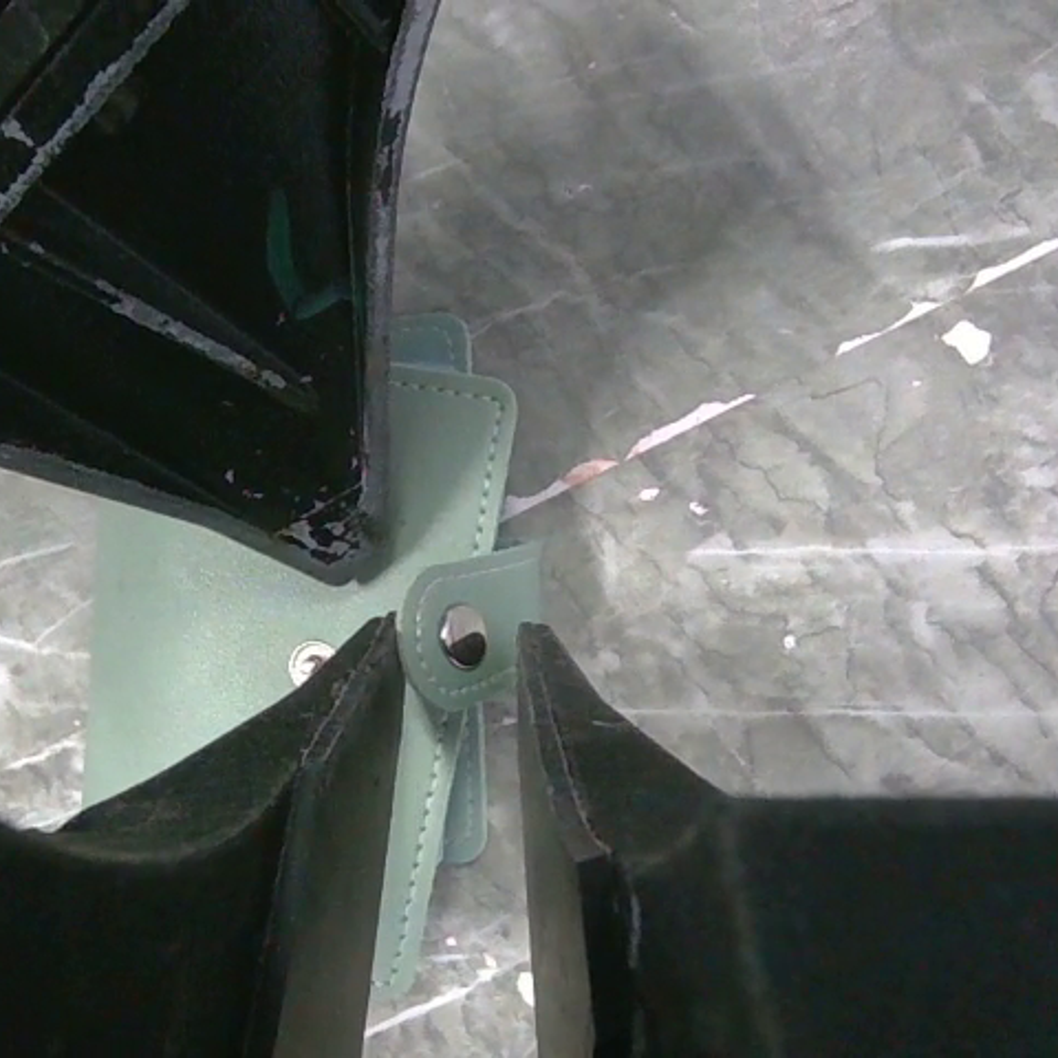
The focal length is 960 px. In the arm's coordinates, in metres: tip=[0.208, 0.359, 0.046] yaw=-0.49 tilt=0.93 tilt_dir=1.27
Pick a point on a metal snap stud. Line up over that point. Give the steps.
Metal snap stud: pixel (463, 627)
Spot straight below the gripper: (467, 640)
Offset right in the image ≈ -0.002 m
Offset up in the image ≈ 0.001 m
Image right, in the arm's axes = (cos(yaw), sin(yaw)) = (cos(-0.49), sin(-0.49)) = (0.882, -0.471)
Image up, in the arm's axes = (-sin(yaw), cos(yaw)) = (0.471, 0.882)
Move = offset right × image right + offset up × image up = -0.002 × (0.882, -0.471) + 0.001 × (0.471, 0.882) = (-0.001, 0.002) m
Goal = tip + move = (0.208, 0.359) + (-0.001, 0.002) = (0.207, 0.361) m
Distance to move = √((-0.001)² + 0.002²) = 0.002 m
Lined up before moving (within 0.02 m)? 0.002 < 0.02, so yes
